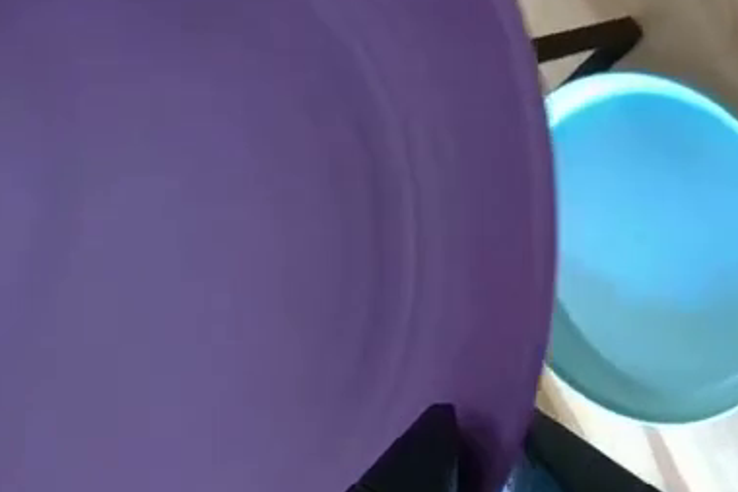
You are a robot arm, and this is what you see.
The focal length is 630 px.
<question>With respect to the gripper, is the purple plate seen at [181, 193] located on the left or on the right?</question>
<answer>left</answer>
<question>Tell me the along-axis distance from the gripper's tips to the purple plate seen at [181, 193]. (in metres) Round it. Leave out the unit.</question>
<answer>0.04</answer>
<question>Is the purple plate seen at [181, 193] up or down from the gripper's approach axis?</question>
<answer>up</answer>
